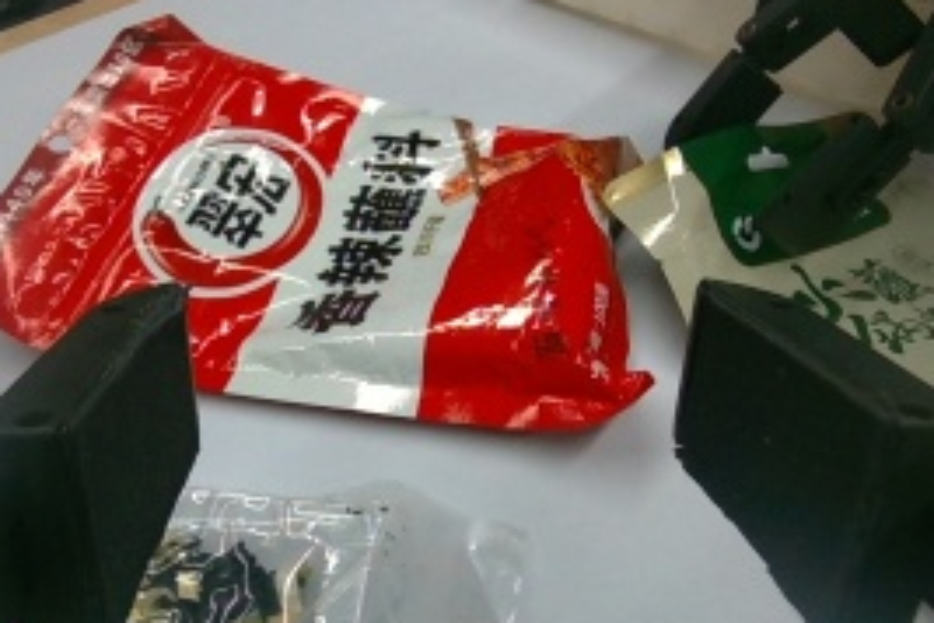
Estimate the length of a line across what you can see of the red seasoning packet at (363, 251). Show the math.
True size ≈ 21.0 cm
Edge pixels: (24, 161), (623, 320)
Size in the image = √((623 - 24)² + (320 - 161)²) = 620 px
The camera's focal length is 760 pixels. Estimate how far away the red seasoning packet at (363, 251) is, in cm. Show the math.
Distance = focal length × true size / size in the image = 760 × 21.0 / 620 = 25.7 cm
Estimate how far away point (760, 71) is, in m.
0.259
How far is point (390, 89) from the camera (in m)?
0.351
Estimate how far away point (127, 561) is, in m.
0.085
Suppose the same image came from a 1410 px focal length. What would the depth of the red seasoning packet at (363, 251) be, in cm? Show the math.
Distance = focal length × true size / size in the image = 1410 × 21.0 / 620 = 47.8 cm
